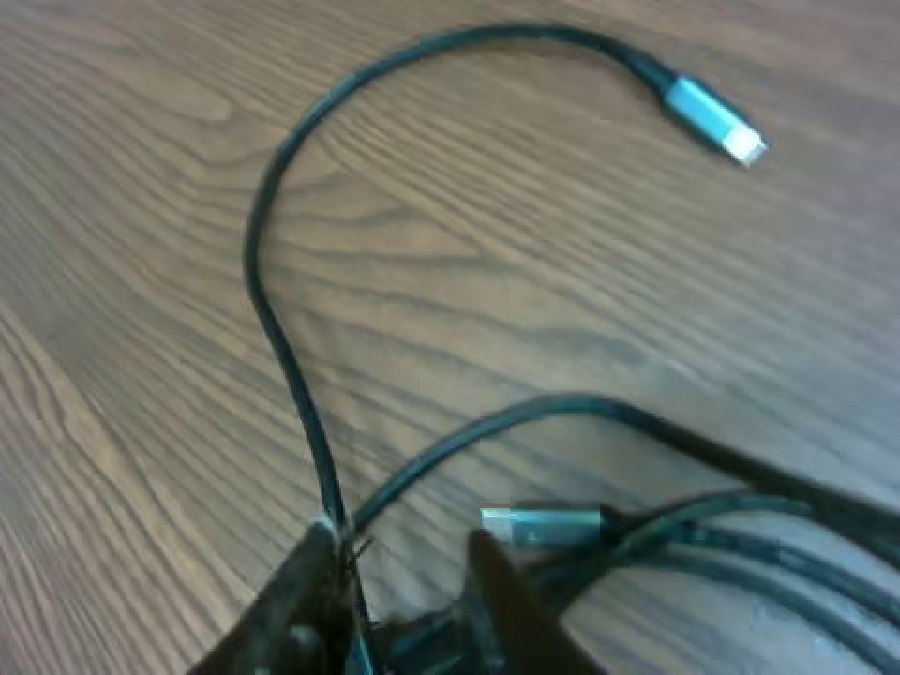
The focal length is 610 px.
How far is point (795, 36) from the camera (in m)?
0.17
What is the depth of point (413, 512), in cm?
16.4
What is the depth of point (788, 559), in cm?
13.1
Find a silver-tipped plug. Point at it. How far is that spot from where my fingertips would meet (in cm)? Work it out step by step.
Where the fingertips would meet: pixel (413, 558), depth ≈ 9.5 cm
Silver-tipped plug: pixel (702, 109), depth ≈ 16.8 cm
Forward = object depth − fingertip depth = 16.8 − 9.5 = 7.3 cm
Right of the fingertips ≈ 8.0 cm
Down from the fingertips ≈ -9.7 cm
Distance = √(forward² + right² + down²) = √(7.3² + 8.0² + (-9.7)²) = 14.5 cm
